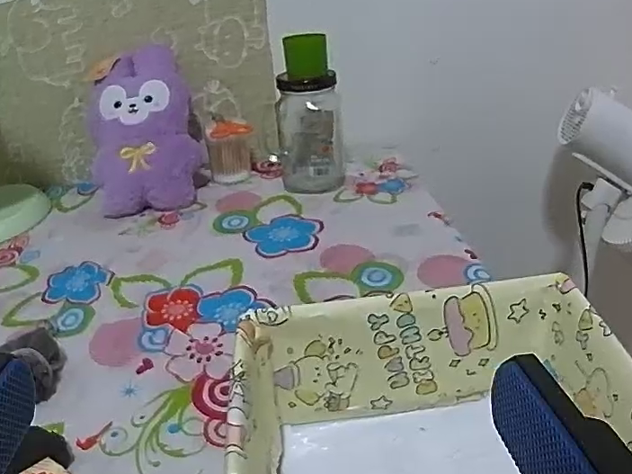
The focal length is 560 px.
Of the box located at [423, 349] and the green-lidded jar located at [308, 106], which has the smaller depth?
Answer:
the box
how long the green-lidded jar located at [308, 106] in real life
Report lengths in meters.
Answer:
0.191 meters
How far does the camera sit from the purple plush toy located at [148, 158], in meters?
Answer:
0.658 meters
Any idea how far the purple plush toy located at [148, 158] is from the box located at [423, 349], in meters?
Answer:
0.444 meters
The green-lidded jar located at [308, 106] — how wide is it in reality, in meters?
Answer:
0.075 meters
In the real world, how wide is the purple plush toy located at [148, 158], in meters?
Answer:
0.120 meters
